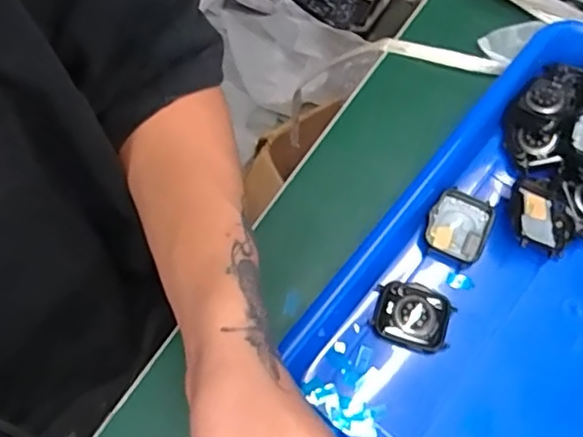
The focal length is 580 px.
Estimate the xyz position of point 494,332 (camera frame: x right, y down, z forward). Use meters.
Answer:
(0.125, 0.070, 0.360)

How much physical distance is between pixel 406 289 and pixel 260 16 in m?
0.956

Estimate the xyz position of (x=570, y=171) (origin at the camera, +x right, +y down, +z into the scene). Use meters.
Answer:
(0.174, -0.029, 0.364)

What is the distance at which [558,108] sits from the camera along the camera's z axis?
1.231ft

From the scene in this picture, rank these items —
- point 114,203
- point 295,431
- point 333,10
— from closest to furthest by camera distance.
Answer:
point 295,431 < point 114,203 < point 333,10

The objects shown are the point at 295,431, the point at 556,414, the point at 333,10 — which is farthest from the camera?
the point at 333,10

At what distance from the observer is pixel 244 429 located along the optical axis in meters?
0.229

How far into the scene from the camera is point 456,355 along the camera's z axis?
1.172 feet

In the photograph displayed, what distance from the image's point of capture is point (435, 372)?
0.354 metres

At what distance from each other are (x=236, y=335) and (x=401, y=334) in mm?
134

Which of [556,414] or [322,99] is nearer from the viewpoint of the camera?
[556,414]

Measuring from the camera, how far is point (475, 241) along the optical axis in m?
0.371

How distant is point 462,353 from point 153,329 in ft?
0.873

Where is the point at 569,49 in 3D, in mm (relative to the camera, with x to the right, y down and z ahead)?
(190, -116, 399)

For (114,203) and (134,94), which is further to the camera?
(114,203)

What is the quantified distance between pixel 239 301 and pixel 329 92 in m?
0.888

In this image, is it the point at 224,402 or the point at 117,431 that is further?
the point at 117,431

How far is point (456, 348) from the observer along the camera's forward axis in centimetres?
35.7

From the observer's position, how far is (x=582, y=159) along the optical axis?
356 mm

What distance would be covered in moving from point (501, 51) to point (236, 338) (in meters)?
0.300

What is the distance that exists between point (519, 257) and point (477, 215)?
3.6 cm

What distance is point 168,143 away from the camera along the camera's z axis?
34.4 cm

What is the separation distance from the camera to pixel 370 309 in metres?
0.362
